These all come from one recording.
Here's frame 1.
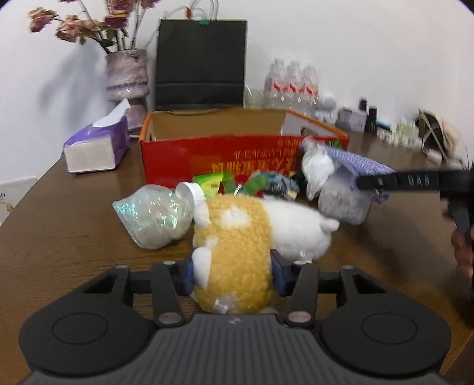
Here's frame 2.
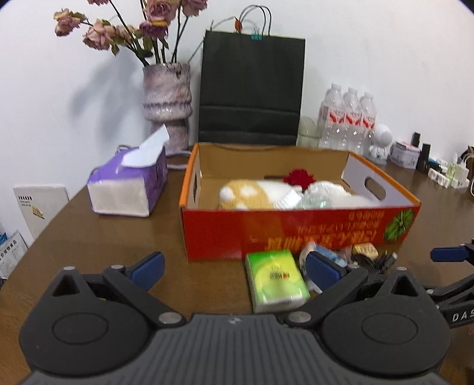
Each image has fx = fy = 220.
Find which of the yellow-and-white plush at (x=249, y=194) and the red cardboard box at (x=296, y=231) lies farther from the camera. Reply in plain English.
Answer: In terms of distance to the camera, between the yellow-and-white plush at (x=249, y=194) and the red cardboard box at (x=296, y=231) the larger belongs to the yellow-and-white plush.
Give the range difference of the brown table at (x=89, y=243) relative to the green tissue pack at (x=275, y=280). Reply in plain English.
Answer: The depth gap between the green tissue pack at (x=275, y=280) and the farther brown table at (x=89, y=243) is 53 mm.
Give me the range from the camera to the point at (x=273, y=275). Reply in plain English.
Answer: The distance between the camera and the point at (x=273, y=275) comes out to 202 mm.
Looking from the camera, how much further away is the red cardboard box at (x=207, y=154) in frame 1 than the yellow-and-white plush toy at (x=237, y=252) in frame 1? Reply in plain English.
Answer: The range offset of the red cardboard box at (x=207, y=154) in frame 1 beyond the yellow-and-white plush toy at (x=237, y=252) in frame 1 is 158 mm.
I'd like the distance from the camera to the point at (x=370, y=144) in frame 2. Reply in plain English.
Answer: The point at (x=370, y=144) in frame 2 has a depth from the camera of 643 mm.
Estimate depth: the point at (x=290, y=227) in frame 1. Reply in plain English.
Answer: The distance from the camera to the point at (x=290, y=227) in frame 1 is 162 mm.
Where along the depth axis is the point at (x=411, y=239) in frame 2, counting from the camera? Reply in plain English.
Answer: The point at (x=411, y=239) in frame 2 appears at a camera distance of 281 mm.
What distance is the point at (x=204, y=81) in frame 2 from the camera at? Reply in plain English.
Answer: The depth of the point at (x=204, y=81) in frame 2 is 473 mm.
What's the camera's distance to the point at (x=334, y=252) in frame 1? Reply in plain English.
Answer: In camera coordinates, the point at (x=334, y=252) in frame 1 has a depth of 209 mm.
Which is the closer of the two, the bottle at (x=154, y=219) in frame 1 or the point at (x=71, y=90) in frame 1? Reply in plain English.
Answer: Measured from the camera, the closer of the bottle at (x=154, y=219) in frame 1 and the point at (x=71, y=90) in frame 1 is the bottle at (x=154, y=219) in frame 1.
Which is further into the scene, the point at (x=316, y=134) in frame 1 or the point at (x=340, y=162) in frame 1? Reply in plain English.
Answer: In terms of distance to the camera, between the point at (x=316, y=134) in frame 1 and the point at (x=340, y=162) in frame 1 the larger belongs to the point at (x=316, y=134) in frame 1.
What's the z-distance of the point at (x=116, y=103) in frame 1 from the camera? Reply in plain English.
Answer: By my estimate, the point at (x=116, y=103) in frame 1 is 527 mm from the camera.
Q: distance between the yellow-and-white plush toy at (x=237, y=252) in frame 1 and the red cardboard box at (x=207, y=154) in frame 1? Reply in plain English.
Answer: The estimated distance from the red cardboard box at (x=207, y=154) in frame 1 to the yellow-and-white plush toy at (x=237, y=252) in frame 1 is 185 mm.
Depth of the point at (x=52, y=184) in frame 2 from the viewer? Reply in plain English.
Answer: Seen from the camera, the point at (x=52, y=184) in frame 2 lies at a depth of 695 mm.
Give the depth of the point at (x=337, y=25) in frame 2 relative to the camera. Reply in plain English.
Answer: In camera coordinates, the point at (x=337, y=25) in frame 2 has a depth of 475 mm.
